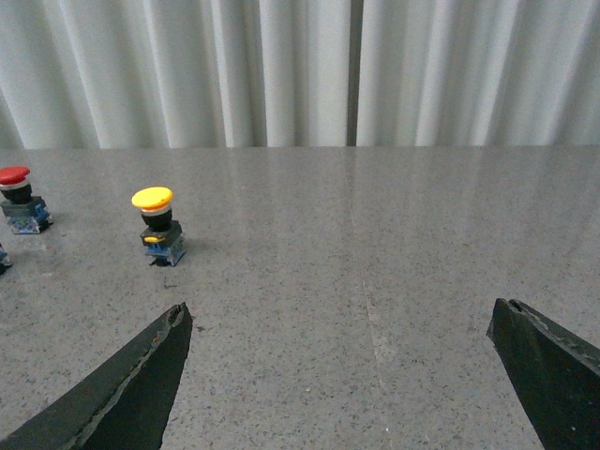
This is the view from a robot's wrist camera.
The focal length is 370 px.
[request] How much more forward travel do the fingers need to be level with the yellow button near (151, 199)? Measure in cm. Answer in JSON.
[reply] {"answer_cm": 24.6}
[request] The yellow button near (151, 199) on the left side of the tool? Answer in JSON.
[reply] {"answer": true}
